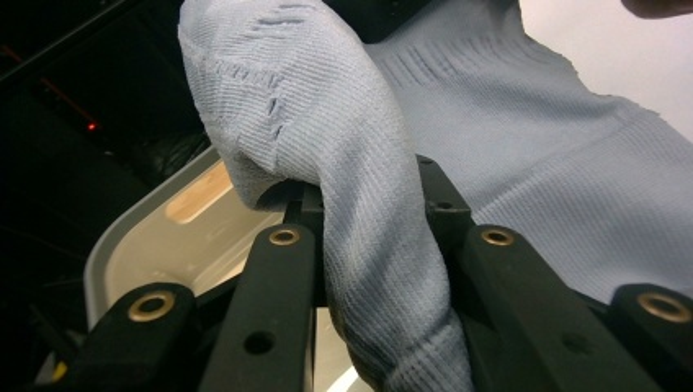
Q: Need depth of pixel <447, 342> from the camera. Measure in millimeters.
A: 67mm
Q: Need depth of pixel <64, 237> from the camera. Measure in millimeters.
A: 1081mm
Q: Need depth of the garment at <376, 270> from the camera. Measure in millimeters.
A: 71mm
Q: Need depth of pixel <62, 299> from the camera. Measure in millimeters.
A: 1070mm
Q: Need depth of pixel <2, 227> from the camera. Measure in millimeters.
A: 950mm
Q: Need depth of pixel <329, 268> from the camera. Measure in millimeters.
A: 77mm
